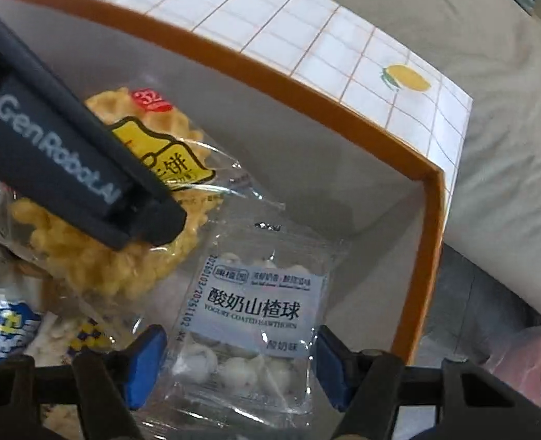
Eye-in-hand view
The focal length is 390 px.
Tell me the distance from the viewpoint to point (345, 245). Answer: 10 inches.
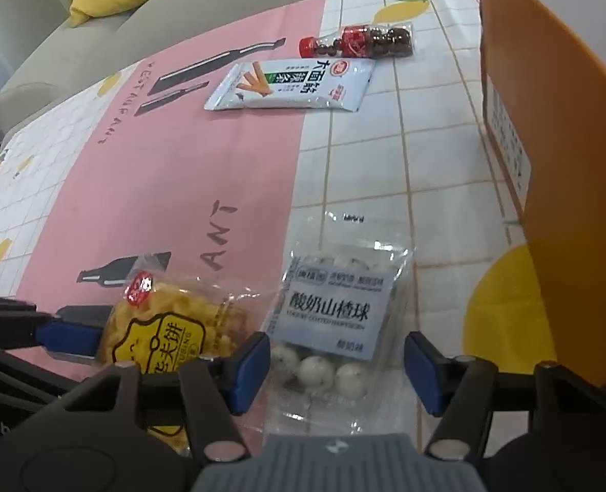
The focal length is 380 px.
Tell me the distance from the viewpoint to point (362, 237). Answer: 8 inches.
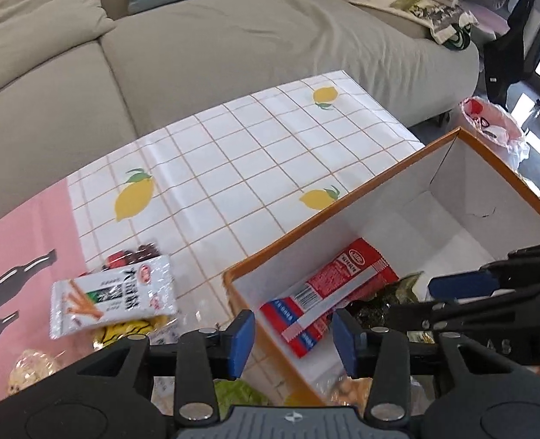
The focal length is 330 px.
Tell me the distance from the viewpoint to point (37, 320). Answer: 11 inches.
